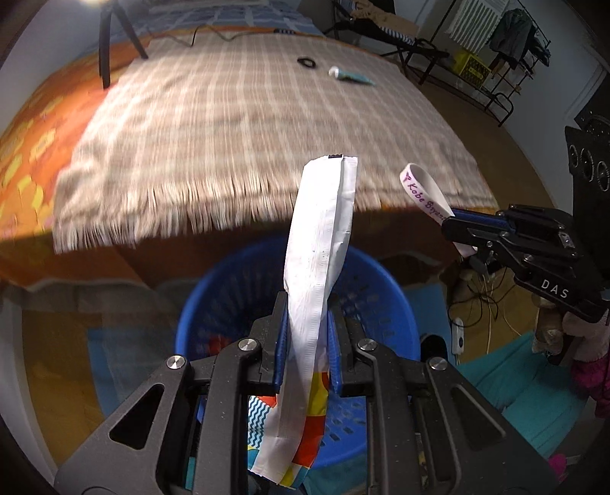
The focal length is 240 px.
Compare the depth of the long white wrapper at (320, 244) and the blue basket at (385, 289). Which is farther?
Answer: The blue basket.
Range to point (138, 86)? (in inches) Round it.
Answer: 9 in.
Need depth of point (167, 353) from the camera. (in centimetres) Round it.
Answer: 37 cm.
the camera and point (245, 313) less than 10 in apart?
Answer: No.
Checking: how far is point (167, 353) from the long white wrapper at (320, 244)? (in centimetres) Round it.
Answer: 44 cm.
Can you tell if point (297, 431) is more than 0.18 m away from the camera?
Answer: No.
